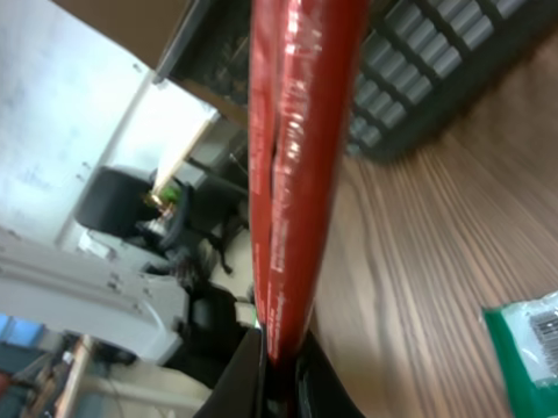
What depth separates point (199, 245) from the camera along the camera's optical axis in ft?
9.020

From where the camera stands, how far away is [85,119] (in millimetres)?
2353

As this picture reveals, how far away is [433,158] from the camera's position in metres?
0.410

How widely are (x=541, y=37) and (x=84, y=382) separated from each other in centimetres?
160.3

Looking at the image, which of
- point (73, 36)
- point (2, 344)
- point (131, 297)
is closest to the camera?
point (131, 297)

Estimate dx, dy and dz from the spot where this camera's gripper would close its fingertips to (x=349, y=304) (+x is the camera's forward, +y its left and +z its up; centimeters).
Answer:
(32.4, -7.8, -7.2)

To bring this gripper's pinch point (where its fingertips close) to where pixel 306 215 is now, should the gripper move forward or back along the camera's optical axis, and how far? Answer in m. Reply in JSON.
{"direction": "back", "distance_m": 0.027}

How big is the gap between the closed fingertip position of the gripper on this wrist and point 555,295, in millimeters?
232

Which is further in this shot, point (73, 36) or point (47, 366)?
point (73, 36)

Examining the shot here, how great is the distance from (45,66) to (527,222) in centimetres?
246.9

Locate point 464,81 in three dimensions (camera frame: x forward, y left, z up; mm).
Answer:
(397, -197, 135)

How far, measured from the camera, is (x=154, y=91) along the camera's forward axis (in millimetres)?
2245

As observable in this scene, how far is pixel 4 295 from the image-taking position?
0.282 m

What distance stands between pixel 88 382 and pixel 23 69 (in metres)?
1.745

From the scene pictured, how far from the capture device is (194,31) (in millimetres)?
313

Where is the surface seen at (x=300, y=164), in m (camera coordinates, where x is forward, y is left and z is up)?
(0.065, -0.004, 0.008)

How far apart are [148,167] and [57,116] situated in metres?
0.626

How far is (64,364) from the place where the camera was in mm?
1536

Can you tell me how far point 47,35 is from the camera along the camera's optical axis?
1968 millimetres

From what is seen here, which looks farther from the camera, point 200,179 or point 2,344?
point 200,179

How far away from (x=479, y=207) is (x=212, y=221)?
2.634 metres

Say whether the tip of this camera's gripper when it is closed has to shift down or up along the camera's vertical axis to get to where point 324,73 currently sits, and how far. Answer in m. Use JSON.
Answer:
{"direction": "up", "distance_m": 0.056}

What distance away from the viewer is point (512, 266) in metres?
0.291

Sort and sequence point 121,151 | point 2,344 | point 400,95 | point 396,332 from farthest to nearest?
point 121,151, point 2,344, point 400,95, point 396,332

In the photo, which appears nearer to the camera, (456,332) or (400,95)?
(456,332)

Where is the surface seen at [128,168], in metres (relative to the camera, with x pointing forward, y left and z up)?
(2.654, 1.060, 0.282)

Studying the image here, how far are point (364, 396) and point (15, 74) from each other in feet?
8.305
